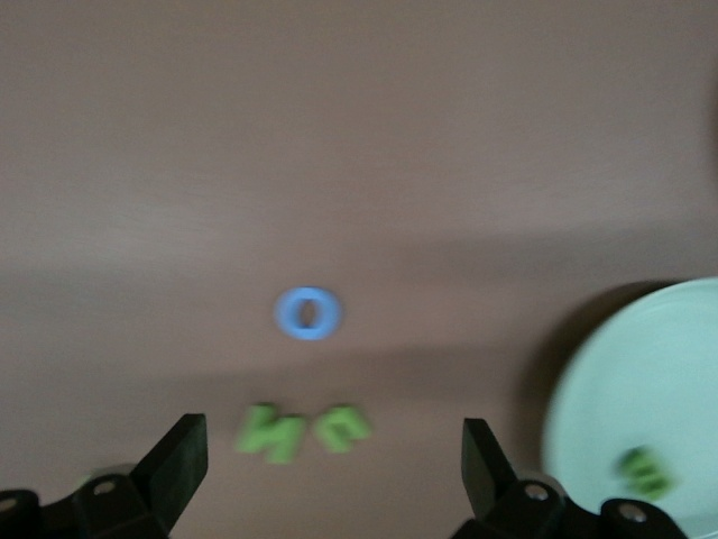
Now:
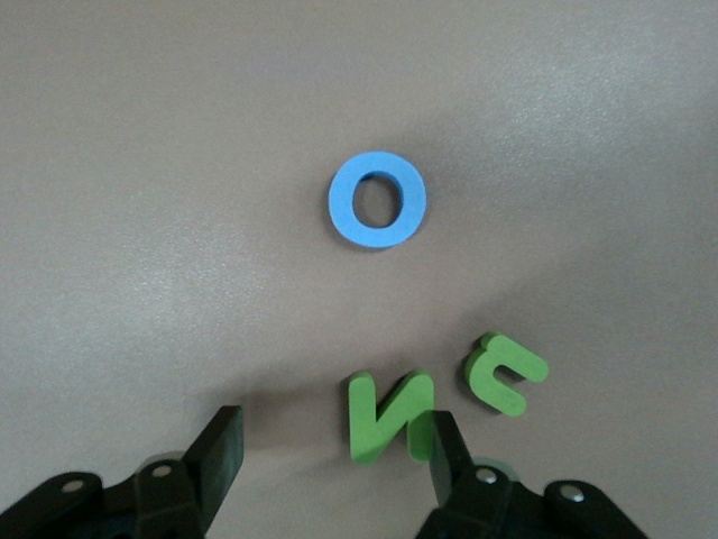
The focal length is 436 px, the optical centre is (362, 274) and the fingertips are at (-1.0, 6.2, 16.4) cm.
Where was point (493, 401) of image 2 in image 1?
[326, 441]
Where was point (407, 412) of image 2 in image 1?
[284, 435]
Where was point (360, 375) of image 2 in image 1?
[265, 405]
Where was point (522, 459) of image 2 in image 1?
[331, 478]
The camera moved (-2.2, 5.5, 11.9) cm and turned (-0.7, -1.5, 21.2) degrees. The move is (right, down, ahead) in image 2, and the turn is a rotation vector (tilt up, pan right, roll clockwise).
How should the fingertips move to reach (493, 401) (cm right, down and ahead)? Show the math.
Match in image 1: (326, 441)
Lens distortion: small
Corrected for the turn = (326, 441) rotated by (0.7, 1.5, -21.2) degrees = (399, 435)
Disparity in x = 399 − 493 = -94 px
Pixels from centre = 399 − 362 = 37 px
Depth = (focal length × move right − pixels from centre × move ahead) ÷ disparity = (436 × (-2.2) − 37 × 11.9) ÷ (-94) = (-959.2 − 440.3) ÷ (-94) = -1399.5 ÷ (-94) = 14.9 cm
Right of the camera = (x − centre x) × depth ÷ focal length = (493 − 362) × 14.9 ÷ 436 = 4.5 cm
Down from the camera = (y − centre y) × depth ÷ focal length = (401 − 274) × 14.9 ÷ 436 = 4.3 cm
Offset = (right, down, depth) − fingertips = (4.5, 4.3, 14.9) − (-1.0, 6.2, 16.4) = (5.5, -1.9, -1.5) cm
Would closing now pinch that exact spot? no
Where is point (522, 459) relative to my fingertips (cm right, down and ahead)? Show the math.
Match in image 1: (331, 478)
Lens distortion: small
Corrected for the turn = (331, 478) rotated by (0.7, 1.5, -21.2) degrees = (417, 467)
Disparity in x = 417 − 522 = -105 px
Pixels from centre = 417 − 362 = 55 px
Depth = (focal length × move right − pixels from centre × move ahead) ÷ disparity = (436 × (-2.2) − 55 × 11.9) ÷ (-105) = (-959.2 − 654.5) ÷ (-105) = -1613.7 ÷ (-105) = 15.4 cm
Right of the camera = (x − centre x) × depth ÷ focal length = (522 − 362) × 15.4 ÷ 436 = 5.7 cm
Down from the camera = (y − centre y) × depth ÷ focal length = (459 − 274) × 15.4 ÷ 436 = 6.5 cm
Offset = (right, down, depth) − fingertips = (5.7, 6.5, 15.4) − (-1.0, 6.2, 16.4) = (6.7, 0.3, -1.0) cm
Would closing now pinch that exact spot? no
